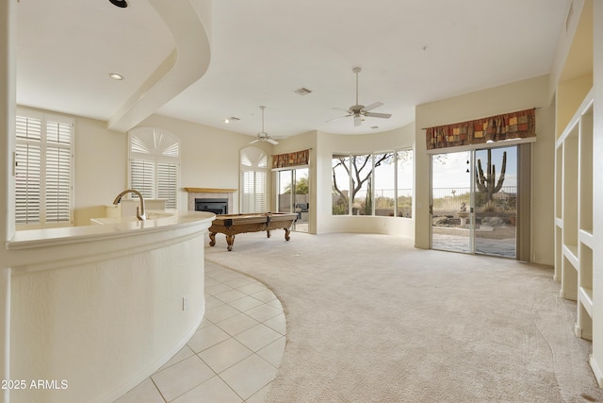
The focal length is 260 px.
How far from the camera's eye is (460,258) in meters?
4.88

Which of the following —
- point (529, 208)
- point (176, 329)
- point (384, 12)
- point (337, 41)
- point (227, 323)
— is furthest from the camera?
point (529, 208)

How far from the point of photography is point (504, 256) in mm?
4863

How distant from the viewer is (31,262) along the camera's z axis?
3.66 ft

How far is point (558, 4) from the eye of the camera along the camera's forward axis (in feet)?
9.34

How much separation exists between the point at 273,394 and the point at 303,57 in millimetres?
4056

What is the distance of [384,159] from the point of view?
8.30 meters

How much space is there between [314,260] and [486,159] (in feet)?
12.7

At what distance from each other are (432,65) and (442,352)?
4.08m

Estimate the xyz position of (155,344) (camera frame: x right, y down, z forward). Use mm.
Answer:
(-989, 973, 1749)

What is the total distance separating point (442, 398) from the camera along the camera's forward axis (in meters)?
1.50

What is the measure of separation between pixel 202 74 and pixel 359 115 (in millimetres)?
2622

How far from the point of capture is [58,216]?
218 inches

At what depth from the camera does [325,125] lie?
295 inches

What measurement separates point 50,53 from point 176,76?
1.79 meters

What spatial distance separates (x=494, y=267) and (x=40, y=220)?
28.6 ft

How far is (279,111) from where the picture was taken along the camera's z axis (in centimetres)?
636

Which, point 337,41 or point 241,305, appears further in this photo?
point 337,41

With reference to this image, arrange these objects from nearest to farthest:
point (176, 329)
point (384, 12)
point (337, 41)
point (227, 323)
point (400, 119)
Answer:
point (176, 329)
point (227, 323)
point (384, 12)
point (337, 41)
point (400, 119)

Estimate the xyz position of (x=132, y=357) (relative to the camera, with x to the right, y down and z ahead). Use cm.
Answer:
(-103, 95, 158)

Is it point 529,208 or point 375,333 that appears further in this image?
point 529,208

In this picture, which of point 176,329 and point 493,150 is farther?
point 493,150

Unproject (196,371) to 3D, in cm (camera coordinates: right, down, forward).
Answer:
(-71, 115, 174)
